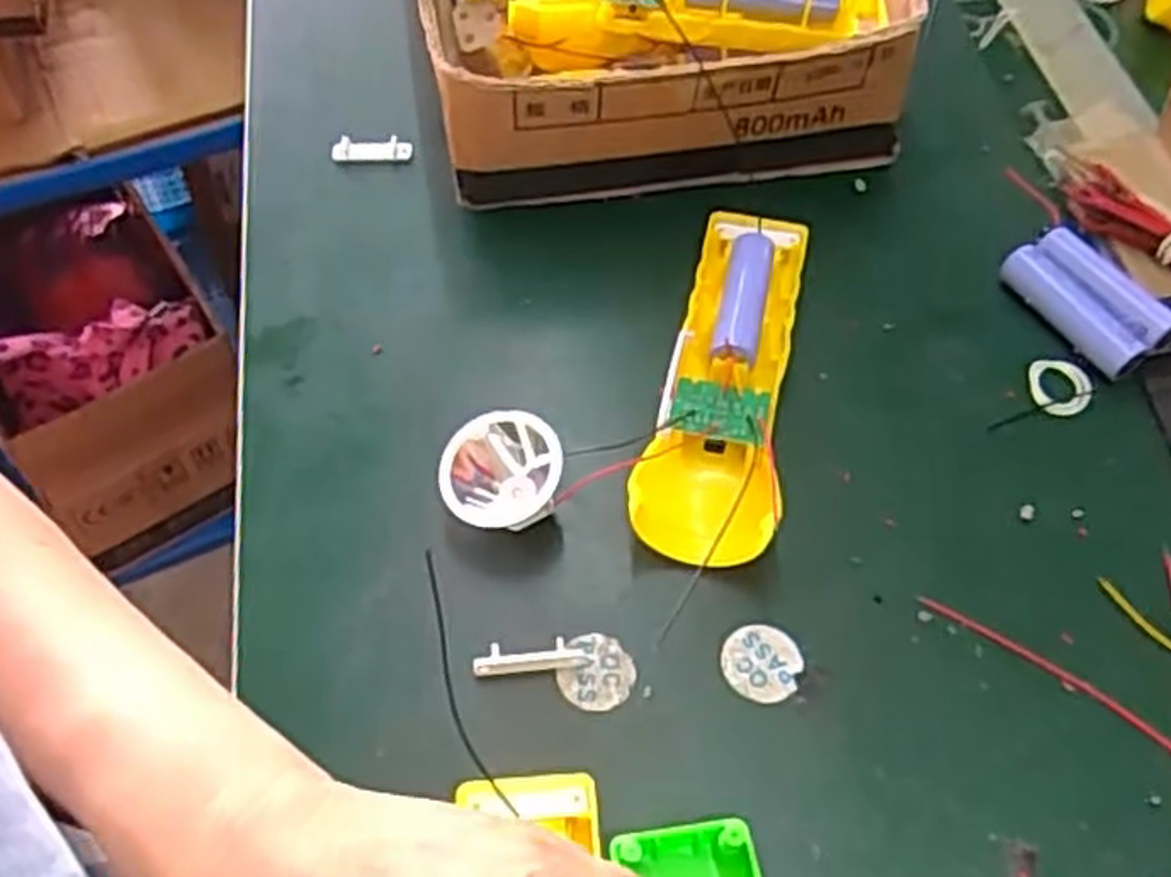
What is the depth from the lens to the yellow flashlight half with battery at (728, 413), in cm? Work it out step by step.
Opposite edges: (731, 213), (698, 570)
Real size parallel to the image plane ≈ 13.9 cm
Size in pixels = √((731 - 698)² + (570 - 213)²) = 359 px
Focal length ≈ 1070 px
Distance from the camera = focal length · real size / size in pixels = 1070 · 13.9 / 359 = 41.4 cm
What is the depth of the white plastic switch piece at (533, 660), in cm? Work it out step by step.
Opposite edges: (472, 664), (581, 656)
Real size parallel to the image plane ≈ 3.7 cm
Size in pixels = √((581 - 472)² + (664 - 656)²) = 109 px
Distance from the camera = focal length · real size / size in pixels = 1070 · 3.7 / 109 = 36.3 cm
